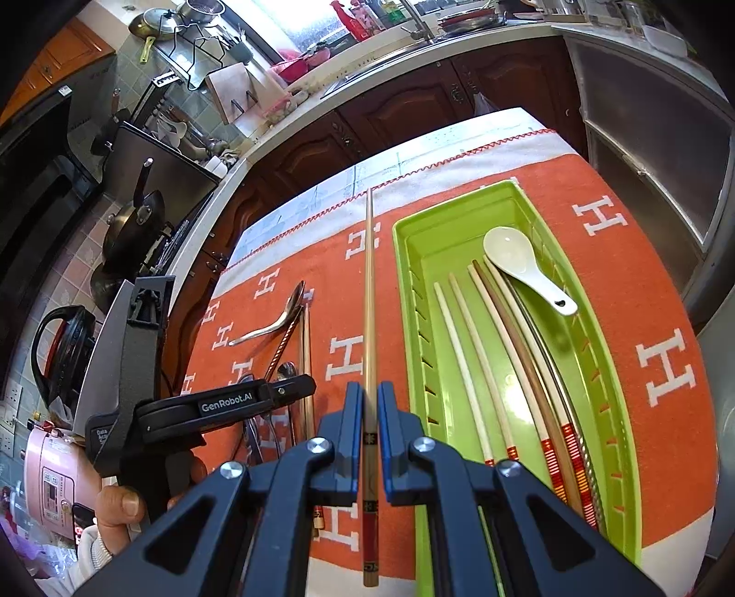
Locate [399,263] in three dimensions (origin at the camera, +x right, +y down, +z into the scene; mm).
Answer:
(24, -41, 214)

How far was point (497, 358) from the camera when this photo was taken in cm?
18.1

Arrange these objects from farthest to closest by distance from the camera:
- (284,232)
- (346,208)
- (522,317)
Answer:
(284,232) > (346,208) > (522,317)

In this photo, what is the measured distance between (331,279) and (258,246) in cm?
27.7

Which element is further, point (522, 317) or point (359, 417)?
point (522, 317)

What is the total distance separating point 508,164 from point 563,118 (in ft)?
2.265

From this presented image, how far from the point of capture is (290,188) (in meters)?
0.898

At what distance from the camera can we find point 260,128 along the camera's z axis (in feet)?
3.038

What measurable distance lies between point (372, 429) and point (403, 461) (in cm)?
3.7

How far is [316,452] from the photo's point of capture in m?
0.075

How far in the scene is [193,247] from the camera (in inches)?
22.27

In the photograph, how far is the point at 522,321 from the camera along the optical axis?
17.9cm

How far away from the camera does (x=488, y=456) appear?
0.150 meters

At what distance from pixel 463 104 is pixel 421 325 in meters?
0.778

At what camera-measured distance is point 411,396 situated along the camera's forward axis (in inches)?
6.13

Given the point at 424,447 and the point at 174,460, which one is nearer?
the point at 424,447

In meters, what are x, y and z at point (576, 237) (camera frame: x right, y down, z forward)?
(0.180, -0.069, 0.188)
